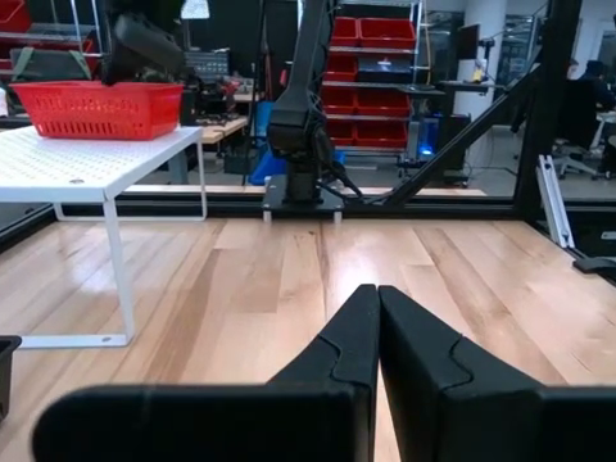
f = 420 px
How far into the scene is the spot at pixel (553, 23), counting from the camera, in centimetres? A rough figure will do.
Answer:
~56cm
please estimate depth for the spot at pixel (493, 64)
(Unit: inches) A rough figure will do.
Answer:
~140in
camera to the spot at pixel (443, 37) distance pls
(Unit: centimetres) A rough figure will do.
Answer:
~355cm
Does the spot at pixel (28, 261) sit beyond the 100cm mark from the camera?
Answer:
no
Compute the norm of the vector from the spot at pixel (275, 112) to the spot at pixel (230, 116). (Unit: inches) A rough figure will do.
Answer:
~72in
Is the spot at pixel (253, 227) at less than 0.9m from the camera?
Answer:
yes
